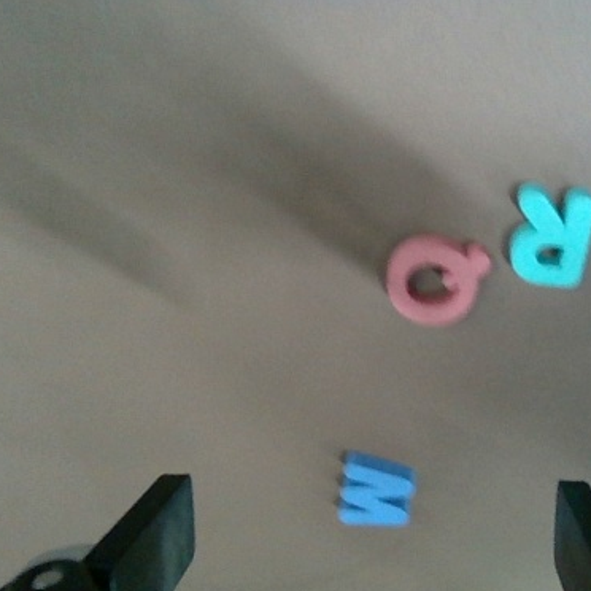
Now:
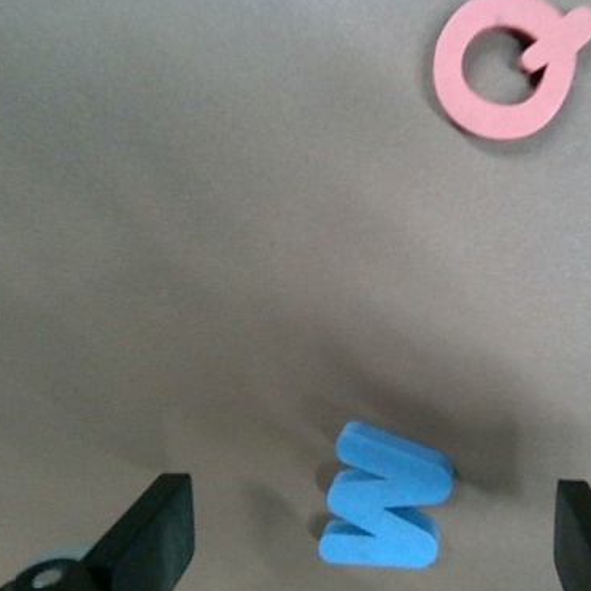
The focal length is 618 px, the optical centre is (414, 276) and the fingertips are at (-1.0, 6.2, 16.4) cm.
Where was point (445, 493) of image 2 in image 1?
[412, 492]
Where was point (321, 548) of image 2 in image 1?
[338, 516]
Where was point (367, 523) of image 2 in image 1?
[365, 505]
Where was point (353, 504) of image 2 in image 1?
[356, 496]
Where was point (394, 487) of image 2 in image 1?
[380, 489]
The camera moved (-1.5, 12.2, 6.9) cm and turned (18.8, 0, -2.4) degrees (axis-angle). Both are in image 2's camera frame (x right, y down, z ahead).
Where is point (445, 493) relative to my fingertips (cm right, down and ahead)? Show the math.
Same point in image 1: (412, 492)
Lens distortion: small
Corrected for the turn = (412, 492) rotated by (-18.8, 0, 2.4) degrees = (396, 760)
Disparity in y = 760 - 493 = 267 px
Pixels from centre = 760 - 276 = 484 px
Depth = (focal length * move down - pixels from centre * move ahead) / disparity = (618 * 12.2 - 484 * 6.9) / 267 = (7539.6 - 3339.6) / 267 = 4200 / 267 = 15.7 cm
Right of the camera = (x - centre x) * depth / focal length = (445 - 414) * 15.7 / 618 = 0.8 cm
Down from the camera = (y - centre y) * depth / focal length = (493 - 276) * 15.7 / 618 = 5.5 cm
From the fingertips = (right, down, depth) - fingertips = (0.8, 5.5, 15.7) - (-1.0, 6.2, 16.4) = (1.8, -0.7, -0.7) cm
Would closing now pinch that exact spot? yes
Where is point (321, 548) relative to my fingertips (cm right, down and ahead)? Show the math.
Same point in image 1: (338, 516)
Lens distortion: small
Corrected for the turn = (338, 516) rotated by (-18.8, 0, 2.4) degrees = (305, 790)
Disparity in y = 790 - 548 = 242 px
Pixels from centre = 790 - 276 = 514 px
Depth = (focal length * move down - pixels from centre * move ahead) / disparity = (618 * 12.2 - 514 * 6.9) / 242 = (7539.6 - 3546.6) / 242 = 3993 / 242 = 16.5 cm
Right of the camera = (x - centre x) * depth / focal length = (321 - 414) * 16.5 / 618 = -2.5 cm
Down from the camera = (y - centre y) * depth / focal length = (548 - 276) * 16.5 / 618 = 7.3 cm
From the fingertips = (right, down, depth) - fingertips = (-2.5, 7.3, 16.5) - (-1.0, 6.2, 16.4) = (-1.5, 1.1, 0.1) cm
Would closing now pinch that exact spot? maybe
